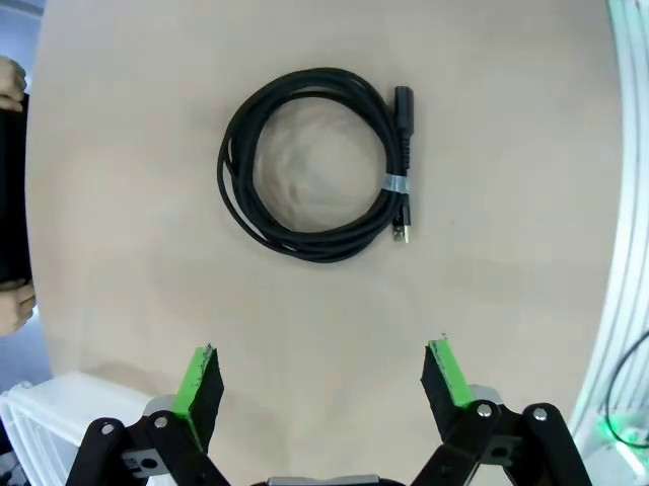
**Question:** Where along the depth axis is pixel x=156, y=243, counting from the camera in millimetres? Reply in plain English.
**Answer:** 302 mm.

**Question:** Where along the depth axis is pixel x=134, y=226, counting from the camera in millimetres? Reply in plain English.
**Answer:** 303 mm.

**Question:** Where along the depth axis is pixel x=546, y=32, counting from the camera in millimetres? Reply in plain English.
**Answer:** 210 mm.

